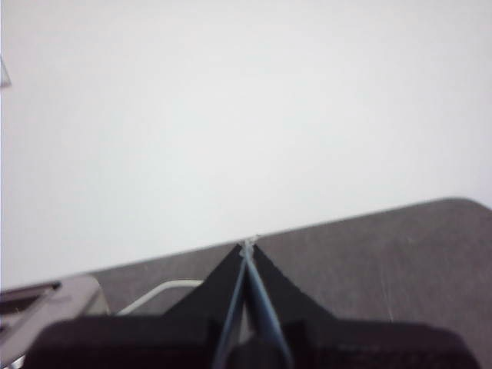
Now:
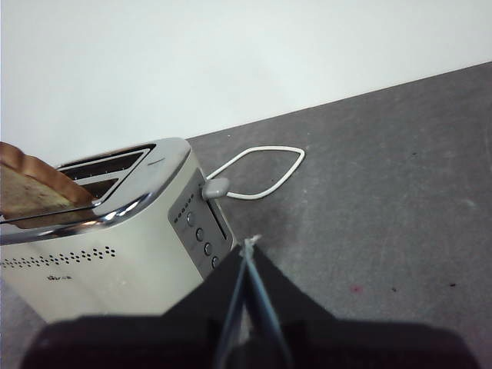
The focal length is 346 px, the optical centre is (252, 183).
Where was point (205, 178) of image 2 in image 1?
hidden
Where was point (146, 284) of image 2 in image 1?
out of view
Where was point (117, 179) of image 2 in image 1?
[11, 322]
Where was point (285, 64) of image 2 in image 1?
[207, 201]
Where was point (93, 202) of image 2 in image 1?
out of view
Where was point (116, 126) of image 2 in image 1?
[18, 255]
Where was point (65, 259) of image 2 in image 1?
out of view
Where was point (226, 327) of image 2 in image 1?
on the gripper
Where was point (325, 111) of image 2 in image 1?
hidden
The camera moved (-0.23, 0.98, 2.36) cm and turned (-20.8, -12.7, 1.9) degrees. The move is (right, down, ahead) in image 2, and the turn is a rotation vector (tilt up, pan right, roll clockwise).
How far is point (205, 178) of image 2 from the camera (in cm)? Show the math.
Match in image 1: hidden, so can't triangulate
Depth ≈ 38.8 cm
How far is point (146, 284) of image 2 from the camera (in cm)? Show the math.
Match in image 1: out of view, so can't triangulate
Depth ≈ 32.3 cm
